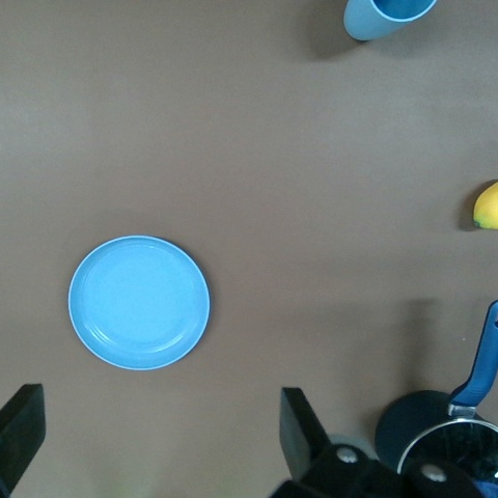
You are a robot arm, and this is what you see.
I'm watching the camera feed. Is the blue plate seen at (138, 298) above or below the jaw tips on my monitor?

Above.

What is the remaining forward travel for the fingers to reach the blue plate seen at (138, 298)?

41.1 centimeters.

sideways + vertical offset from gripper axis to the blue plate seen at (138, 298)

Left by 6.3 centimeters, then down by 5.7 centimeters.

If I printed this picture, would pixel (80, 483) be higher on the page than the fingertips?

No.

